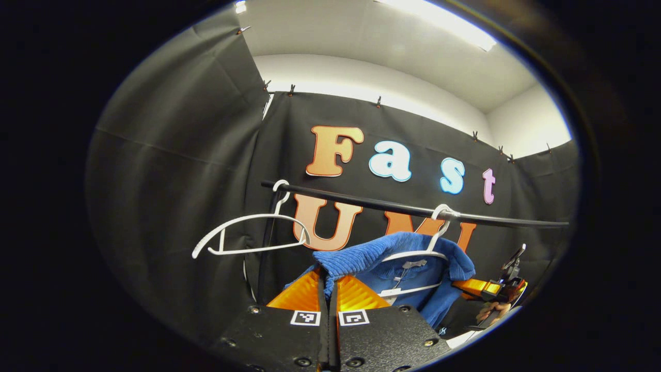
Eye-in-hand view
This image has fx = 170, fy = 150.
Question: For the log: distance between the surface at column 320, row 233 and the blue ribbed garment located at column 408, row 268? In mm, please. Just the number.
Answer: 569

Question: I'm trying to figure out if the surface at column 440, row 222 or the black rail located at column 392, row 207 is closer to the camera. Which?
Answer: black rail located at column 392, row 207

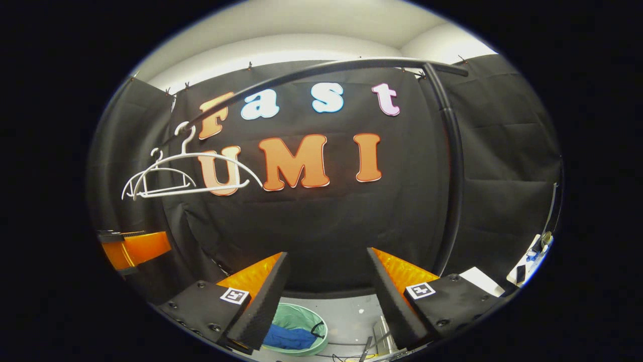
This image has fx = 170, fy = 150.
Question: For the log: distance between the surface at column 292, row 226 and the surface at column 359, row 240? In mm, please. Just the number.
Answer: 442

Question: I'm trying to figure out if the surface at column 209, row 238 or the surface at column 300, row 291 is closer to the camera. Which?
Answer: surface at column 209, row 238

